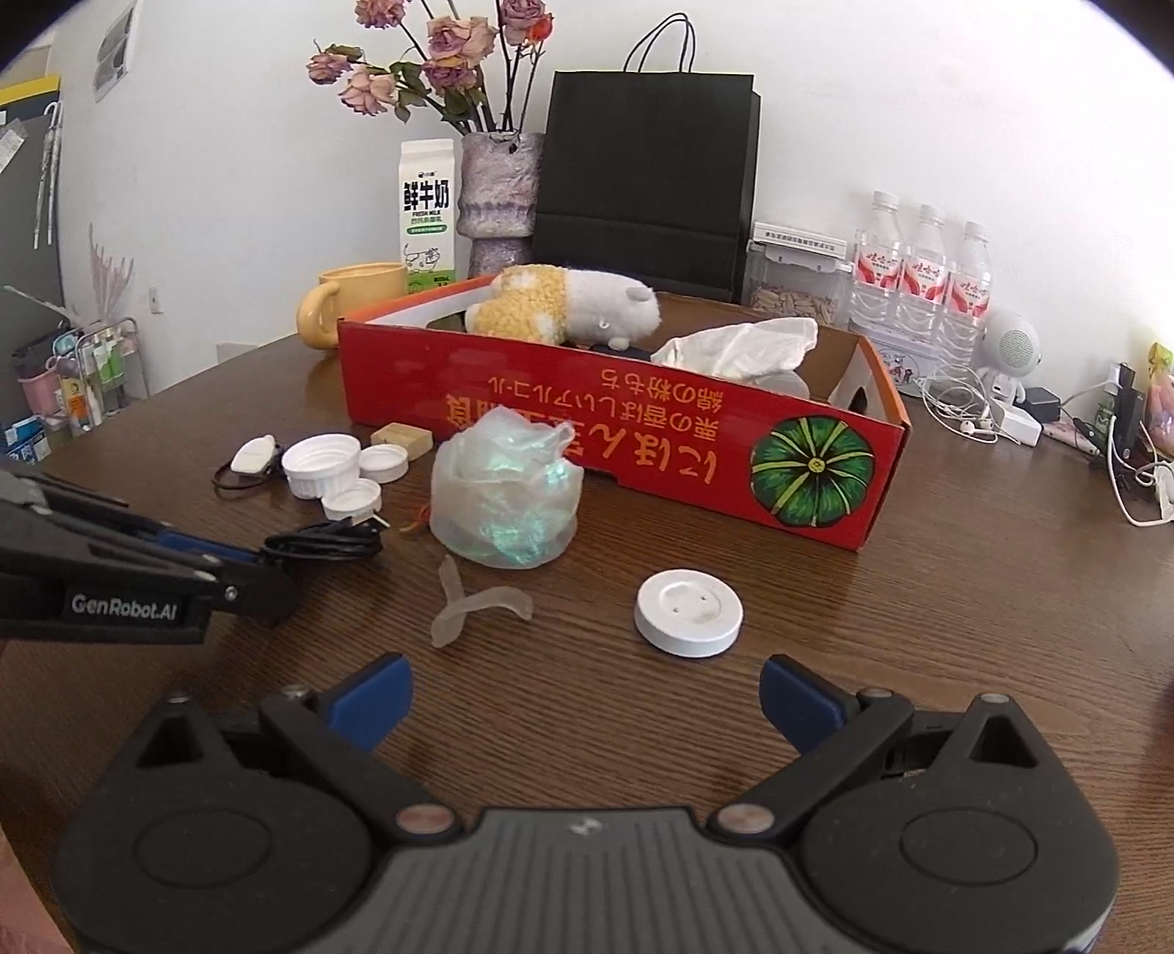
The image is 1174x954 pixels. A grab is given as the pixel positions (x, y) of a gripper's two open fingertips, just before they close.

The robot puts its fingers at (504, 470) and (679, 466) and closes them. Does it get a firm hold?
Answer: No

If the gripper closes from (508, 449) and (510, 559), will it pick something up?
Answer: Yes

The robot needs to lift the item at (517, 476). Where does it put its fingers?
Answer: [[409, 492], [601, 484]]

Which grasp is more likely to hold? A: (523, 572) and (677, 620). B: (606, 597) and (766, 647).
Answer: B

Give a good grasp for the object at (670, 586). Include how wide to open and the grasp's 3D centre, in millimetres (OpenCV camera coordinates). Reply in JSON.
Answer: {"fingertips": [[609, 599], [765, 637]], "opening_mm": 62, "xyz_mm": [38, 34, 204]}

